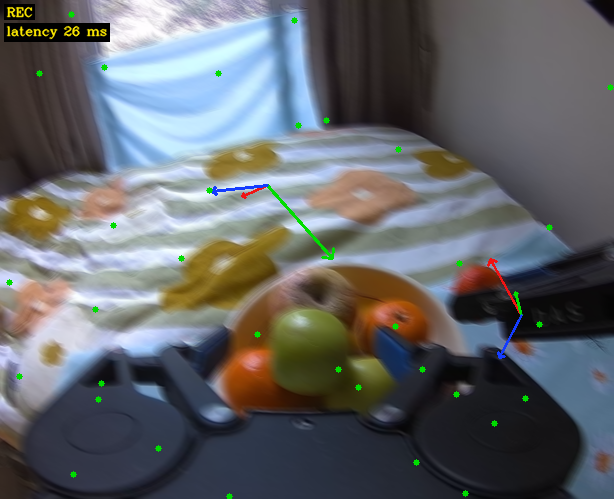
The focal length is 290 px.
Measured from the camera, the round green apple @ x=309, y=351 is 14.9 cm away.
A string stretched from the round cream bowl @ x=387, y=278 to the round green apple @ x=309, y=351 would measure 13.6 cm.
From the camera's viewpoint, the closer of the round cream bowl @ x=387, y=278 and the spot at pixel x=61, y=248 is the round cream bowl @ x=387, y=278.
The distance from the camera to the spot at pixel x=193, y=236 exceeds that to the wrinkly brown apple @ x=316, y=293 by 48.6 cm.
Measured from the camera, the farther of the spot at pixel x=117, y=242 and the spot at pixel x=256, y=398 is the spot at pixel x=117, y=242.
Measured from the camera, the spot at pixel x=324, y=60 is 103.1 cm away.
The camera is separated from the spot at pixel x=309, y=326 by 15.6 cm.
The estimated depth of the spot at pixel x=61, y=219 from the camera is 78.3 cm.
